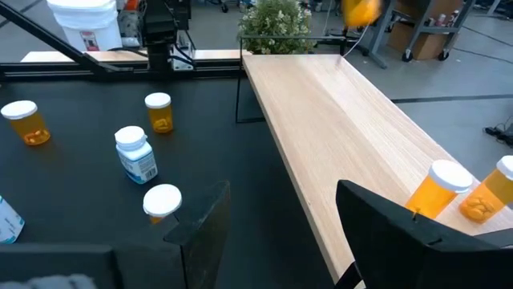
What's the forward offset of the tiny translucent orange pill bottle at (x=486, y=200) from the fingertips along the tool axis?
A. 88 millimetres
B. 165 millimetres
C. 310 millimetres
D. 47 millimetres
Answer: A
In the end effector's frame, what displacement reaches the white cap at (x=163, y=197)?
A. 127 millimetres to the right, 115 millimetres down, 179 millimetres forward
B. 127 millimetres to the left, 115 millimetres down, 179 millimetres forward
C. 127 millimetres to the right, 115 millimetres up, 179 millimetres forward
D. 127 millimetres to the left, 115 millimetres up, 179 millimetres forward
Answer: B
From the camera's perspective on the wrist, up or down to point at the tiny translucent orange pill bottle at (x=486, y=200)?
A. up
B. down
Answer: B
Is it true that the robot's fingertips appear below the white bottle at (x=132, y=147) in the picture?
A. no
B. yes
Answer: B
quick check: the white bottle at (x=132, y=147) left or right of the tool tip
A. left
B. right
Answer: A
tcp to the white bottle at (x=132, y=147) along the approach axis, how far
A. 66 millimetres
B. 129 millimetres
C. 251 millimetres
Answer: C
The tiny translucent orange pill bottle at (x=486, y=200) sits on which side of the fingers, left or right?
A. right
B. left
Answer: A
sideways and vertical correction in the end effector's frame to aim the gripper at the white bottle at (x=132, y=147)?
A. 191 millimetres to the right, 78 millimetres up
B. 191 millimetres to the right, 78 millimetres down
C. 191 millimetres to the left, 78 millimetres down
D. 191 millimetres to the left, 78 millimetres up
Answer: C
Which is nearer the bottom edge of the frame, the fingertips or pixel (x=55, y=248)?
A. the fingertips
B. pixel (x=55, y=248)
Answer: B
